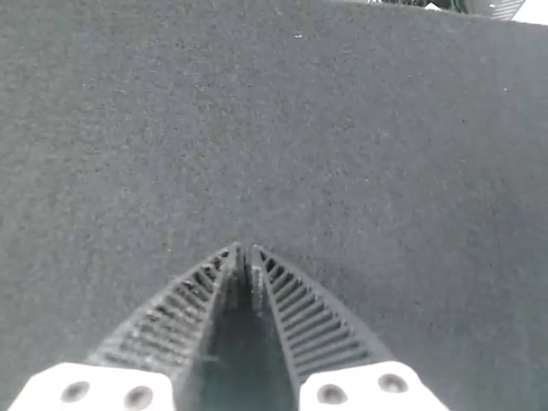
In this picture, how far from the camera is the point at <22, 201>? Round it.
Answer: 14 centimetres
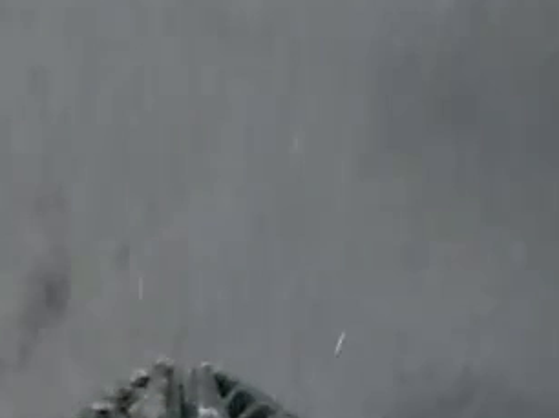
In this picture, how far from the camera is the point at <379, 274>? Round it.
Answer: 19 centimetres
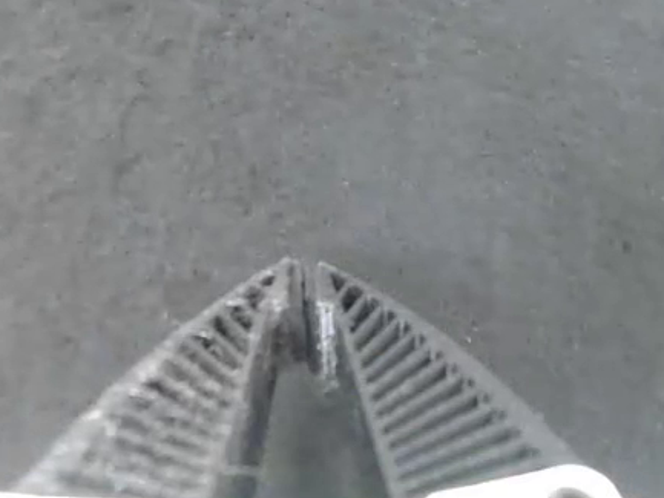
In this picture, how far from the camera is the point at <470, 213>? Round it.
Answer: 16 centimetres
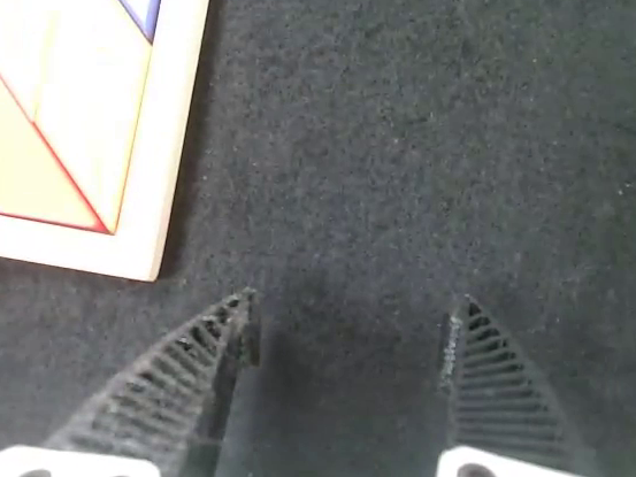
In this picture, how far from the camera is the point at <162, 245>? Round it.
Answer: 14 centimetres
